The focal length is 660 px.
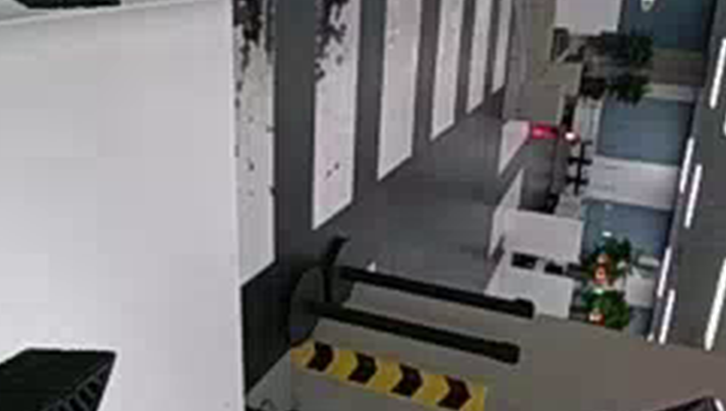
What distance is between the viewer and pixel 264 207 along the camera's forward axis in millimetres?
2313

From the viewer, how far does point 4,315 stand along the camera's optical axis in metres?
0.427

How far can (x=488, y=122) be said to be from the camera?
233.21 inches

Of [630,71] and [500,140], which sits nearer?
[500,140]

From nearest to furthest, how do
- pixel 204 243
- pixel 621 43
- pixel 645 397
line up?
pixel 204 243 → pixel 645 397 → pixel 621 43

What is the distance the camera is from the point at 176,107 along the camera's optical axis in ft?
1.812

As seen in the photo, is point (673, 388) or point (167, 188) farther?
point (673, 388)

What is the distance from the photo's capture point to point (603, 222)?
1436.3cm

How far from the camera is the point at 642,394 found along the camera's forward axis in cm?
261.4

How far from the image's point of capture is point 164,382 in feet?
1.989

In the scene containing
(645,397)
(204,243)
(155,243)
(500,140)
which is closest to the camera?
(155,243)

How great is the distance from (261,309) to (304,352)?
1.341 feet

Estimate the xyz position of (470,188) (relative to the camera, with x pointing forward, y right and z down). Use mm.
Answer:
(5648, 917, -149)

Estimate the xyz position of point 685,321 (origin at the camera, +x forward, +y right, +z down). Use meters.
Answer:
(10.227, 4.955, 1.787)

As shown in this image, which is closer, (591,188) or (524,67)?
(524,67)

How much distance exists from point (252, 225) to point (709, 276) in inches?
335.29

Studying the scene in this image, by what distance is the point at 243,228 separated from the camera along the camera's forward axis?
2.204 m

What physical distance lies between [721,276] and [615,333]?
6306 millimetres

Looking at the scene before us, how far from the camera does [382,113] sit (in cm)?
327.5

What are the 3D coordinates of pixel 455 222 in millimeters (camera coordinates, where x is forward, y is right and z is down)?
(5354, 745, 129)

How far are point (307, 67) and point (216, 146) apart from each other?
1.864m

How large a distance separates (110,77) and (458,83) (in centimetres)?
431.3

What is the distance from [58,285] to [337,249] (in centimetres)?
252.4
